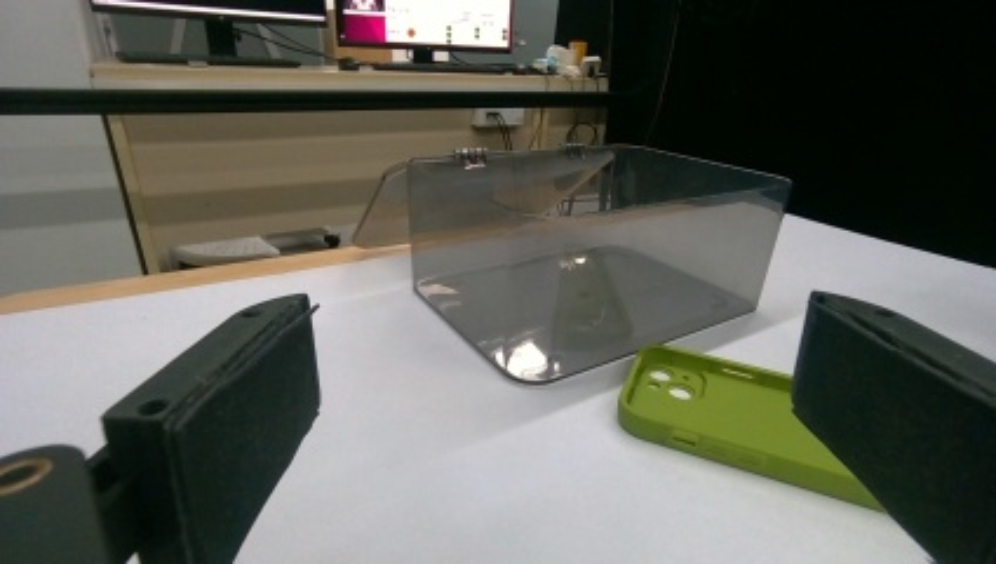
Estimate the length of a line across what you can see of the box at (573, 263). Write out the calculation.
Actual size ≈ 25.4 cm
Edges: (413, 270), (770, 255)
Apparent size = √((770 - 413)² + (270 - 255)²) = 357 px
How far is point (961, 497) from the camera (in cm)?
6.3
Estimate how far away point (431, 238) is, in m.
0.34
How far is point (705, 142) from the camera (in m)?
1.64
